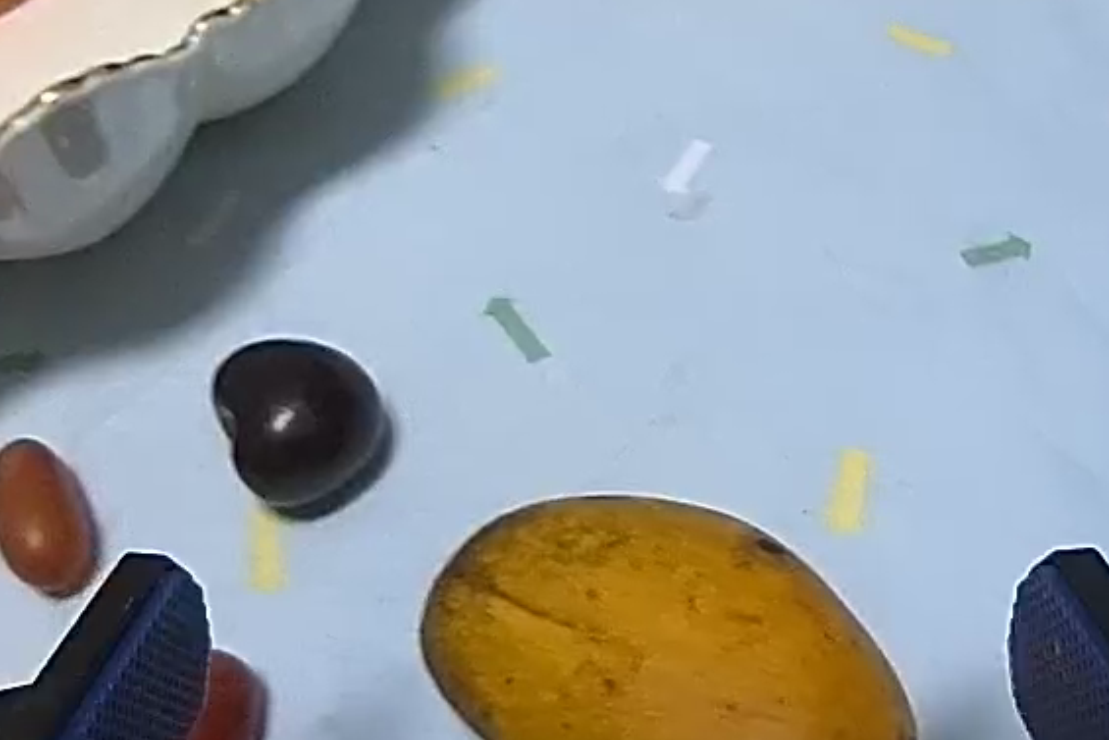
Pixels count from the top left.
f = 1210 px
1. In a mirror-image copy of this photo, is the yellow mango to the right or left of the dark plum?
Left
2. Exchanging the yellow mango with the dark plum, does the dark plum travel toward the image's left or right side?
Right
3. A graduated filter darkens the photo progressively toward its bottom edge. Which of the dark plum or the yellow mango gets darkened more?
The yellow mango
